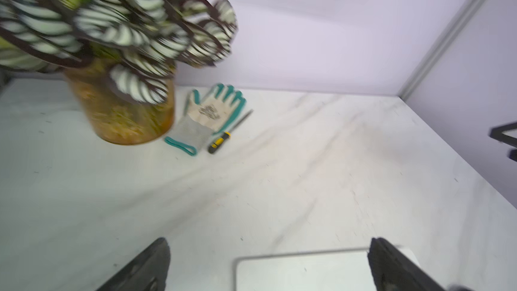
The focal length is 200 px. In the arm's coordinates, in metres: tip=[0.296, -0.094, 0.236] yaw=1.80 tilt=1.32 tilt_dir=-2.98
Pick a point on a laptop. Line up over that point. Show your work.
Laptop: at (301, 285)
Spot straight below the gripper: below the picture
Error right in the picture ~ 0.091 m
Error up in the picture ~ 0.040 m
Picture right, in the arm's axes = (cos(yaw), sin(yaw)) = (cos(1.80), sin(1.80)) = (-0.227, 0.974)
Picture up, in the arm's axes = (-sin(yaw), cos(yaw)) = (-0.974, -0.227)
Move = error right * picture right + error up * picture up = 0.091 * (-0.227, 0.974) + 0.040 * (-0.974, -0.227) = (-0.060, 0.080) m
Goal = tip + move = (0.296, -0.094) + (-0.060, 0.080) = (0.236, -0.014) m
Length of the move = sqrt((-0.060)**2 + 0.080**2) = 0.100 m
Lined up already (within 0.02 m)? 0.100 >= 0.02, so no
